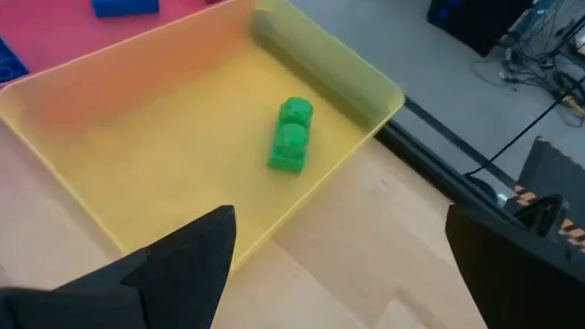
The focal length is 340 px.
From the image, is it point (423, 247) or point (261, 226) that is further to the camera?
point (423, 247)

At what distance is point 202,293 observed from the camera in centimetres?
8.3

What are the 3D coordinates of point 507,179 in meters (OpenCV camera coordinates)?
(1.010, 0.072, 1.548)

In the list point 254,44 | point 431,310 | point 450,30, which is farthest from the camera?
point 450,30

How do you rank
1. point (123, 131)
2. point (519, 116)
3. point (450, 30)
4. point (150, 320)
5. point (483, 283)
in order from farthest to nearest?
point (450, 30)
point (519, 116)
point (123, 131)
point (483, 283)
point (150, 320)

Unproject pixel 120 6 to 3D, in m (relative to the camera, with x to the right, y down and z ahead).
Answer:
(-0.176, -0.161, 0.352)

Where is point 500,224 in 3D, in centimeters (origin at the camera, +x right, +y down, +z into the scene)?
(5.4, 1.6, 8.7)

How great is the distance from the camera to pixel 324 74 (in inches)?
13.85

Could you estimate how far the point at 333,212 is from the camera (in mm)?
301

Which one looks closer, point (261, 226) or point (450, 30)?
point (261, 226)

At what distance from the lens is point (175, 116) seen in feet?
1.03

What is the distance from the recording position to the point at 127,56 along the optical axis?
0.27 meters

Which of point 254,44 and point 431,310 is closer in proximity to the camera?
point 431,310

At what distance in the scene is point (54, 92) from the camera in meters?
0.24

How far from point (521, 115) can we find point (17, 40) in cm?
216.6

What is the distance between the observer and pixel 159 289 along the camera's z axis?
0.211 ft

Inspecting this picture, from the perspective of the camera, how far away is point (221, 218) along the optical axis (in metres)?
0.09

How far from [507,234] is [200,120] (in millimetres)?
281

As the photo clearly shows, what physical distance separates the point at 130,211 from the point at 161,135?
0.07 m

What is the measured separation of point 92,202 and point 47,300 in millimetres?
250

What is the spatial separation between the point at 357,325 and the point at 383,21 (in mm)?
2084

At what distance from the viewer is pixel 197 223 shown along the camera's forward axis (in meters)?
0.09

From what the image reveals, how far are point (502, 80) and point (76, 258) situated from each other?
2.30 meters
